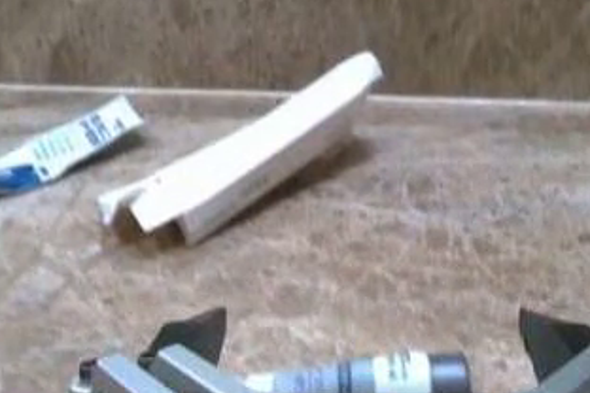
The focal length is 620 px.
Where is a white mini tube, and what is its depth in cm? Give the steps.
Location: (225, 176)
Opposite edges: (139, 225), (362, 101)
Size in the image = √((362 - 139)² + (225 - 101)²) = 255 px
True size ≈ 14.8 cm
Distance from the camera = focal length · true size / size in the image = 620 · 14.8 / 255 = 36.0 cm
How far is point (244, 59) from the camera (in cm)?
52.5
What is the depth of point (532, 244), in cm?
32.0
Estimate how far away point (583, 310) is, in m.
0.27
